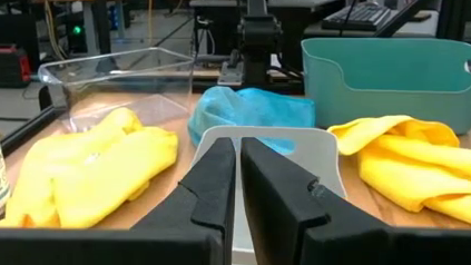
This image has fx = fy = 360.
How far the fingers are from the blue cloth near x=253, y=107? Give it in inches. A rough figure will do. 17 inches
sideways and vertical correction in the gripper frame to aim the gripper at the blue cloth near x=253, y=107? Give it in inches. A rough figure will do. 2 inches to the right; 5 inches down
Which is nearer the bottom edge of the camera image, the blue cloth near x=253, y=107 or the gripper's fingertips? the gripper's fingertips
